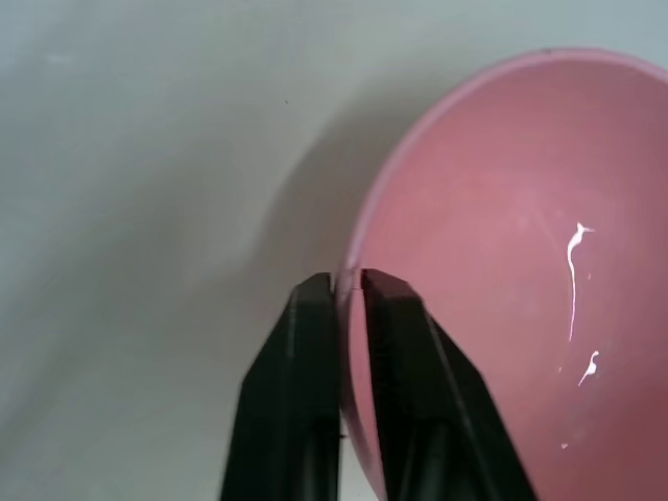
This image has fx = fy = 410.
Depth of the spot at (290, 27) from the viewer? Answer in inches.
Around 6.2 inches.

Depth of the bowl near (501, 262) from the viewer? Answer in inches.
Around 5.5 inches.

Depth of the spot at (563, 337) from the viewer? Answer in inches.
Around 5.8 inches.

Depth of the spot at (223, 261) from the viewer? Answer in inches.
Around 5.8 inches.

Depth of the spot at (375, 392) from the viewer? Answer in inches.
Around 2.9 inches.

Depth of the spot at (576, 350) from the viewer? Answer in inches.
Around 5.9 inches.

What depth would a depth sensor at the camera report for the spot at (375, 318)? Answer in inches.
Around 3.0 inches.

